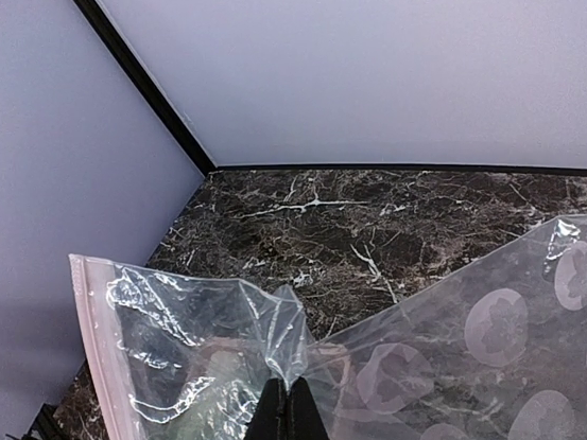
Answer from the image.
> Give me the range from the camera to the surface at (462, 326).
Around 39.0 cm.
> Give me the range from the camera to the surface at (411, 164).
Around 62.2 cm.
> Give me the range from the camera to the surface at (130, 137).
Around 76.8 cm.
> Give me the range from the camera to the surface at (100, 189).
Around 71.7 cm.
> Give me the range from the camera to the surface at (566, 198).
Around 43.2 cm.
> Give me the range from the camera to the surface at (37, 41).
Around 55.1 cm.
